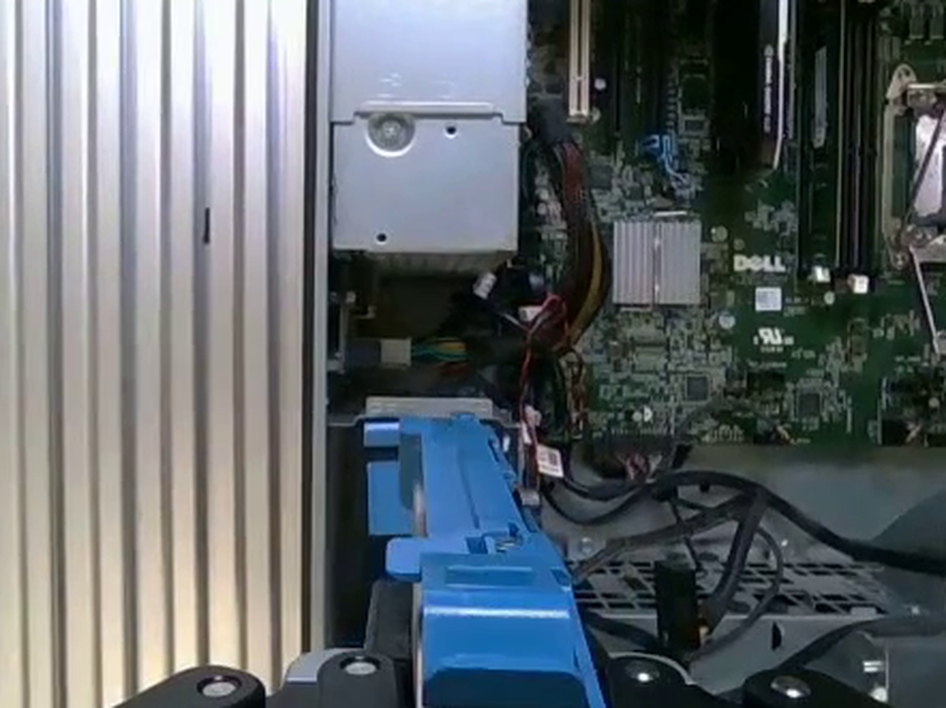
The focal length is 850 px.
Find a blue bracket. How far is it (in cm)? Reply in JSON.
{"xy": [504, 659], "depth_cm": 10.1}
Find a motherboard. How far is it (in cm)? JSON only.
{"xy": [814, 93], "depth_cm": 43.0}
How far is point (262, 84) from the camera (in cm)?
47.0
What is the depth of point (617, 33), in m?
0.437
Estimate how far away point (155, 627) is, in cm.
47.7
